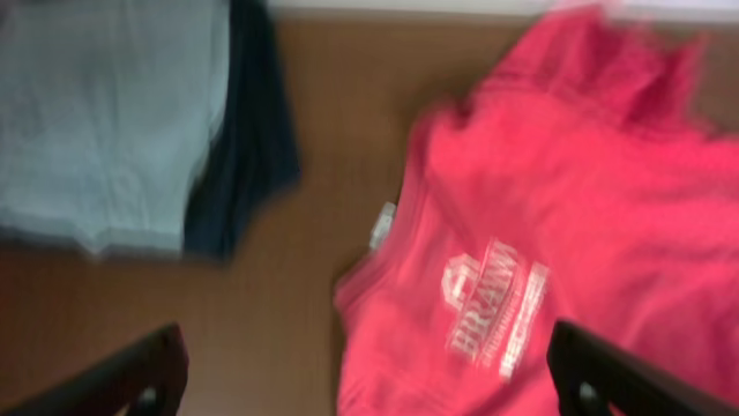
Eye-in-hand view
need distance the spot at <238, 36> to the spot at <468, 49>
Answer in cm. Digits only.
22.8
In this image, which is closer: the spot at <163, 331> or the spot at <234, 260>?
spot at <163, 331>
What's the depth to the spot at <134, 303>? Answer in cm. Digits only.
34.8
What depth would a depth sensor at the camera report for the spot at <424, 236>? Answer in cm. Digits only.
36.2
If I'm looking through this camera, how far away is the spot at <238, 36>? Answer in cm. Digits only.
34.2
What's the camera depth reading for the spot at <468, 49>? Answer in cm. Digits only.
38.9
